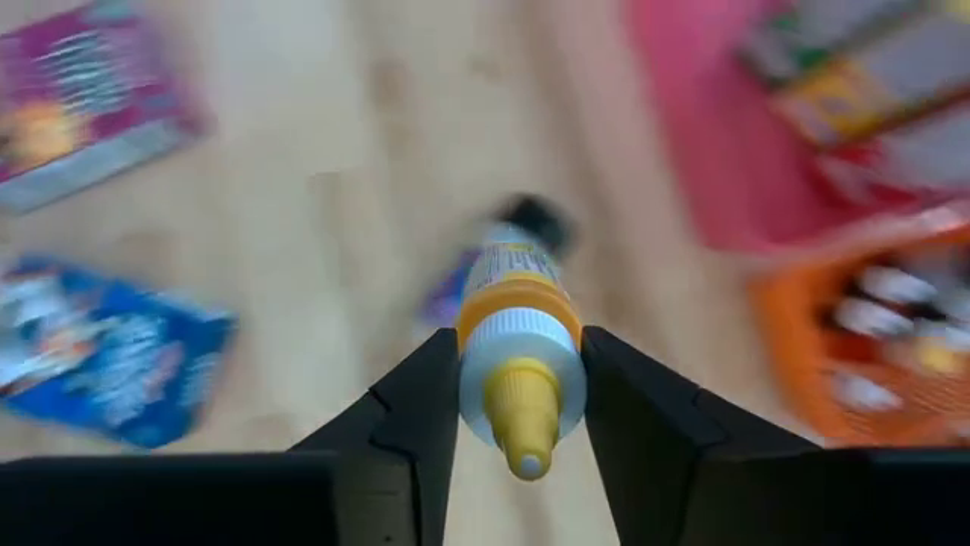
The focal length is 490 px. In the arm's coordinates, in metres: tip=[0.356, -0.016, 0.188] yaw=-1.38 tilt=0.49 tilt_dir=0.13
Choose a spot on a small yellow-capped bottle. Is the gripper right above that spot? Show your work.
Small yellow-capped bottle: at (517, 337)
Where the gripper would land: (530, 355)
Offset right in the picture ≈ -0.004 m
Offset up in the picture ≈ 0.004 m
Picture right, in the arm's axes = (cos(yaw), sin(yaw)) = (cos(-1.38), sin(-1.38)) = (0.190, -0.982)
Picture up, in the arm's axes = (-sin(yaw), cos(yaw)) = (0.982, 0.190)
Move = offset right · picture right + offset up · picture up = -0.004 · (0.190, -0.982) + 0.004 · (0.982, 0.190) = (0.003, 0.005) m
Goal = tip + move = (0.356, -0.016) + (0.003, 0.005) = (0.359, -0.011) m
Length of the move = √(0.003² + 0.005²) = 0.006 m
Lined up (within 0.02 m)? 0.006 < 0.02, so yes
